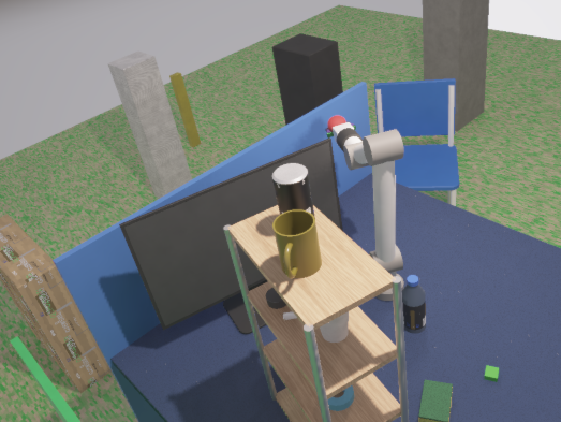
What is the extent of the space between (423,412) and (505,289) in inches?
19.79

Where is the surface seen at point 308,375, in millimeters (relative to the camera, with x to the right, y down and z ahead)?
(51, 301, 1036)

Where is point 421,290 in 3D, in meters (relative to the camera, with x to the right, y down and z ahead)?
(0.371, 0.210, 1.477)

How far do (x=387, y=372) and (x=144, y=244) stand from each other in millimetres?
706

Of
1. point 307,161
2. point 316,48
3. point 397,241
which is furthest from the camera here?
point 316,48

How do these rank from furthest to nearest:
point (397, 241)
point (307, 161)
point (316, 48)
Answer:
point (316, 48) > point (397, 241) > point (307, 161)

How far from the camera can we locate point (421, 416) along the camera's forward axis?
1.310 m

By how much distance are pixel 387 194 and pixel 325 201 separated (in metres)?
0.273

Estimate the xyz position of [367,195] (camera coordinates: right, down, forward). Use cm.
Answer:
(32.5, -5.6, 209.4)

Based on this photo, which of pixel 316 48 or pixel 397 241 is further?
pixel 316 48

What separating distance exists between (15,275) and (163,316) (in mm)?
1127

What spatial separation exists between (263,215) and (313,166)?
463 mm

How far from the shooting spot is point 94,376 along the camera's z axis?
108.08 inches

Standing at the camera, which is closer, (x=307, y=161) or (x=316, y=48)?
(x=307, y=161)

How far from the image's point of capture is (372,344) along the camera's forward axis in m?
1.067

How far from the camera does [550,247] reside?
1719mm

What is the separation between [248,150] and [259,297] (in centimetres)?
64.2

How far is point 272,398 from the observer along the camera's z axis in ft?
4.757

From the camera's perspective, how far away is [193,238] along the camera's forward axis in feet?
4.905

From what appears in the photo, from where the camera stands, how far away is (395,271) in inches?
63.52

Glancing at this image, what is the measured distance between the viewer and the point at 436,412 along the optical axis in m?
1.309

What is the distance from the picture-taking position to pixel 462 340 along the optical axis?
4.915 ft
